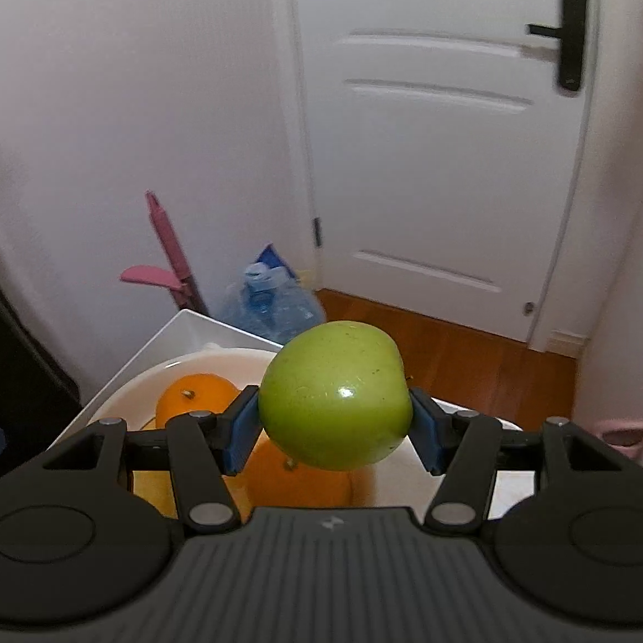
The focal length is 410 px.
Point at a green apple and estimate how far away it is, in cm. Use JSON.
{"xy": [335, 402], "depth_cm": 10.6}
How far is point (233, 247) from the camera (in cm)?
107.2
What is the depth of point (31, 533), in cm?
4.3
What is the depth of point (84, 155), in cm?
59.5
